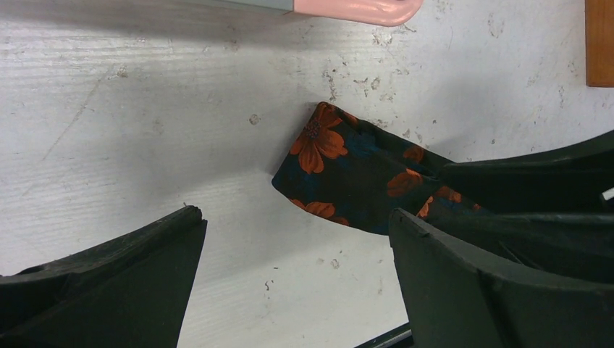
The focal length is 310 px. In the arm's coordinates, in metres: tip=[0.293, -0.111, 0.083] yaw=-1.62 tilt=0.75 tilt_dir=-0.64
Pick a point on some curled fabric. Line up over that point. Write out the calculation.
Curled fabric: pixel (355, 173)
Where the gripper would land: (247, 174)
Gap right in the image ≈ 0.076 m
Gap up in the image ≈ -0.004 m
Image right, in the arm's axes = (cos(yaw), sin(yaw)) = (cos(-1.62), sin(-1.62)) = (-0.049, -0.999)
Image up, in the arm's axes = (-sin(yaw), cos(yaw)) = (0.999, -0.049)
Move = gap right * image right + gap up * image up = 0.076 * (-0.049, -0.999) + (-0.004) * (0.999, -0.049) = (-0.008, -0.076) m
Target = tip + move = (0.293, -0.111) + (-0.008, -0.076) = (0.285, -0.187) m
Distance to move = sqrt((-0.008)^2 + (-0.076)^2) = 0.076 m
Lined up to begin with (within 0.02 m)? 0.076 >= 0.02, so no
